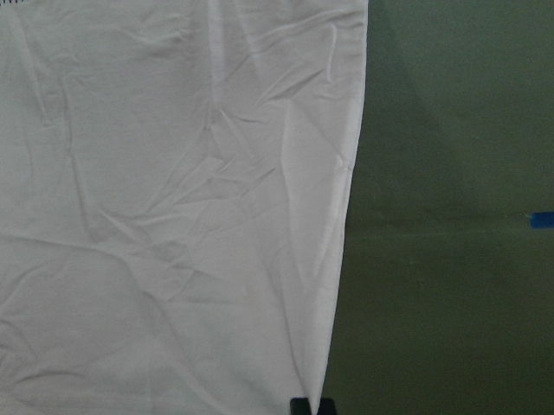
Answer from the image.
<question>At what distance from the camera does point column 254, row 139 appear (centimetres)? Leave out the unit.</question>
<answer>28.7</answer>
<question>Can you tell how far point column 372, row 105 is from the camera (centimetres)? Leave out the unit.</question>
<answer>27.0</answer>
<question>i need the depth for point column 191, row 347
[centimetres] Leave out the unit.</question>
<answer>26.8</answer>
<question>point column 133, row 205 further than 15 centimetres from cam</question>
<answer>Yes.</answer>
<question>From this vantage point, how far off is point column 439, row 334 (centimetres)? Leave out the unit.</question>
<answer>26.6</answer>
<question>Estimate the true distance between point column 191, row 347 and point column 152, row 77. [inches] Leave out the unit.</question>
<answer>7.8</answer>
